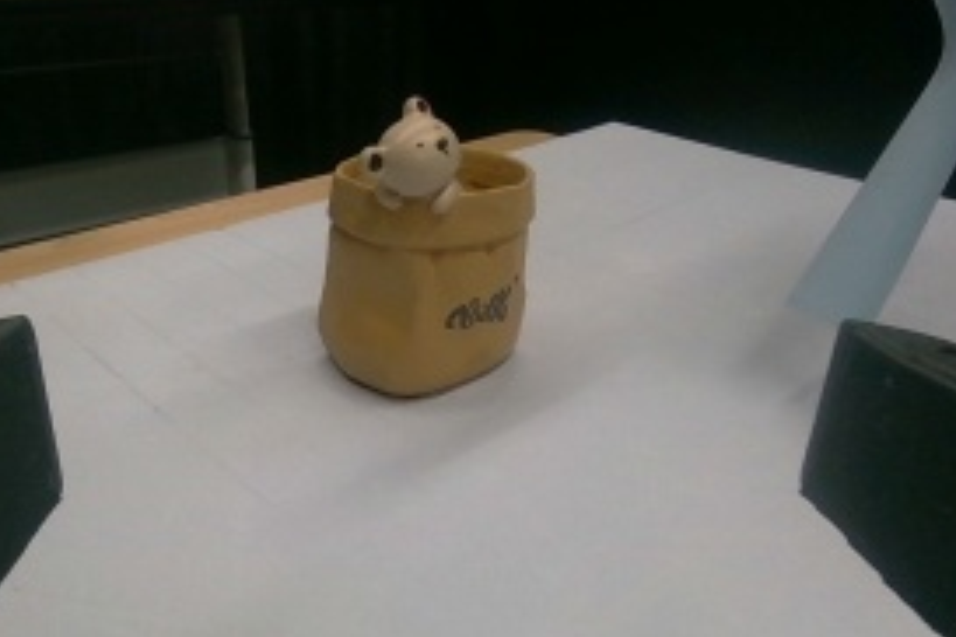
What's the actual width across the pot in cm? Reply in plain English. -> I'd put it at 7.2 centimeters.
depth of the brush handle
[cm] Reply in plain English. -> Maybe 26.5 centimeters.
